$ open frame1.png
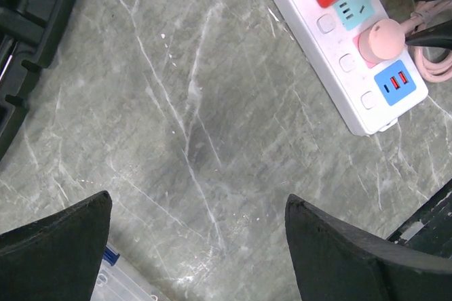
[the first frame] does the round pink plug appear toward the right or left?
right

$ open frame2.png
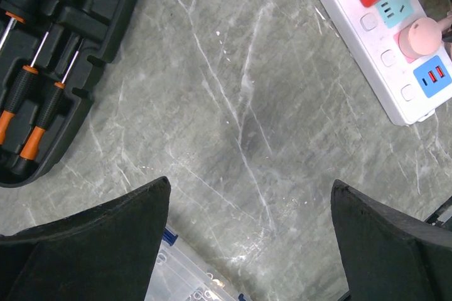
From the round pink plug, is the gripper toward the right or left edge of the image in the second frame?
left

